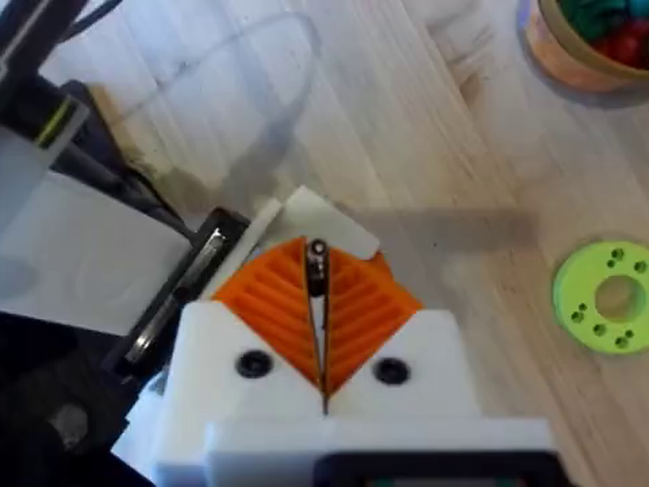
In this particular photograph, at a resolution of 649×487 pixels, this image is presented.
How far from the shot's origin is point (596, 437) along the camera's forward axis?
0.419m

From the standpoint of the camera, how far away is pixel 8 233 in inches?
6.60

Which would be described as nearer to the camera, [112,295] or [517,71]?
[112,295]

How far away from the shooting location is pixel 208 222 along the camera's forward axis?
243 mm

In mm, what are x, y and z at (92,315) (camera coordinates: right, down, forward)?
(-101, 31, 213)

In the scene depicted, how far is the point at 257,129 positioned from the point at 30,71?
0.290m

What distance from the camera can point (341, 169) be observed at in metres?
0.424

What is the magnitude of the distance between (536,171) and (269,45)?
9.77 inches

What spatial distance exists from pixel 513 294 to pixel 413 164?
137 millimetres

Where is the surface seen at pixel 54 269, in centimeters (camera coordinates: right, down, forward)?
(-10.5, 1.0, 18.9)

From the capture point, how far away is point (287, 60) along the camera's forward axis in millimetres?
423

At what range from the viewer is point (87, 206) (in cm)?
19.0

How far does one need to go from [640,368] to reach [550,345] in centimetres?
7.3

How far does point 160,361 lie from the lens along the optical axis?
250mm

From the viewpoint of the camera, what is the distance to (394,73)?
0.415m

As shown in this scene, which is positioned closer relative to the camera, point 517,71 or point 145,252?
point 145,252

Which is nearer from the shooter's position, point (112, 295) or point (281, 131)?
point (112, 295)
